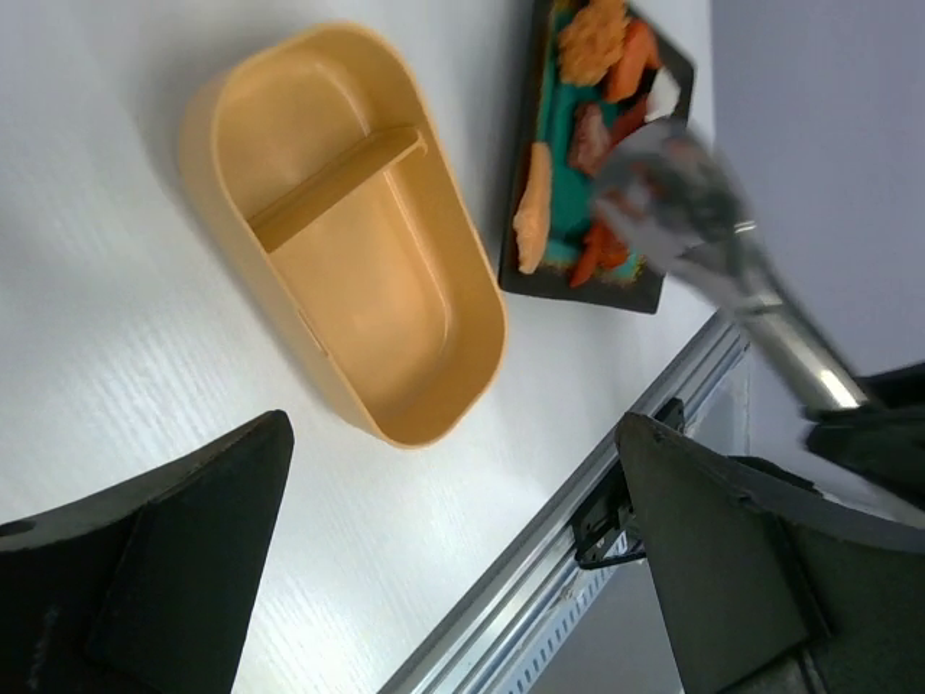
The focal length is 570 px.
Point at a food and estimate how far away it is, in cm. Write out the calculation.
Location: (531, 220)
Edge pixels: (527, 274), (537, 142)
Apparent size = √((537 − 527)² + (274 − 142)²) = 132 px
Actual size ≈ 7.8 cm
Depth = focal length × actual size / apparent size = 570 × 7.8 / 132 = 33.7 cm
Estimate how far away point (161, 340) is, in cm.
22.5
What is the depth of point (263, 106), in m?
0.235
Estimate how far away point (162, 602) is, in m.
0.085
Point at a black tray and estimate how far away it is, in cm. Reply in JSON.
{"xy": [633, 295], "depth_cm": 45.1}
